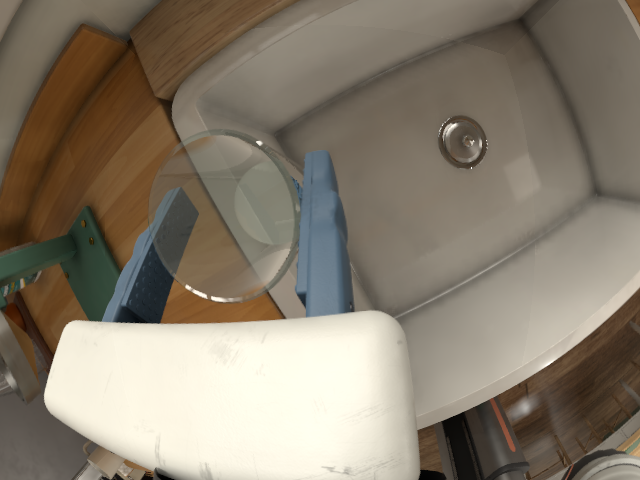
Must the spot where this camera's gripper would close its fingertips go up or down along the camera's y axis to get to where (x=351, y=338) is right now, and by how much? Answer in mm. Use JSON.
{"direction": "down", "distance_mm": 53}

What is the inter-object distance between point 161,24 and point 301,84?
0.586 feet

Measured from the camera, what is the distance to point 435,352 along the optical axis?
0.335 meters

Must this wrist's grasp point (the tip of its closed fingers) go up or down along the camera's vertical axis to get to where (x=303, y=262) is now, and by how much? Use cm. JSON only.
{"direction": "down", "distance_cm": 4.1}

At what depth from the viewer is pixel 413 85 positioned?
37.5cm

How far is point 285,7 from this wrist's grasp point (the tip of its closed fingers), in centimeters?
17.2

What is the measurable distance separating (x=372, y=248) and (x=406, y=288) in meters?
0.096

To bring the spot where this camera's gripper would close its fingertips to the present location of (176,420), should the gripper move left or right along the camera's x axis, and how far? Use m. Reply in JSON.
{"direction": "left", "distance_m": 0.027}

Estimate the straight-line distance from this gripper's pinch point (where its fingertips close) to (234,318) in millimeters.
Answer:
177

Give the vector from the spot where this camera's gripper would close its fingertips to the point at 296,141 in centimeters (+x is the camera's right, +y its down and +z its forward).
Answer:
(-3.3, -12.6, 29.1)

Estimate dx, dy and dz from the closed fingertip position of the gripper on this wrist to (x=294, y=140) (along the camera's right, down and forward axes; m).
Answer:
(-0.036, -0.127, 0.291)

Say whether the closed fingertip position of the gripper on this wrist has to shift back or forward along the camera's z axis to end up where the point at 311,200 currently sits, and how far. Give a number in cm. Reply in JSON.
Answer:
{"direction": "back", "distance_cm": 3.5}

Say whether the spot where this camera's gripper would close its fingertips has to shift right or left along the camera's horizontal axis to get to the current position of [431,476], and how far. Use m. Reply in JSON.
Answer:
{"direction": "right", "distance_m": 0.035}

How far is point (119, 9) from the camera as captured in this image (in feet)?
0.479

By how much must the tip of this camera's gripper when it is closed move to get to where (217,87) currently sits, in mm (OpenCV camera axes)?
(-86, -101, 72)

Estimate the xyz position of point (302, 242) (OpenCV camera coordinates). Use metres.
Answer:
(-0.006, 0.001, 0.087)

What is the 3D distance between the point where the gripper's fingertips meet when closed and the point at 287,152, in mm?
319

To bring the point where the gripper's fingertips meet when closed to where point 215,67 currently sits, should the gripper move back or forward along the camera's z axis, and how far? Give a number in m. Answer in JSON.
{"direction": "forward", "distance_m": 0.061}

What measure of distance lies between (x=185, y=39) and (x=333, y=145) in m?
0.279

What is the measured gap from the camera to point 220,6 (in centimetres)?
16.9
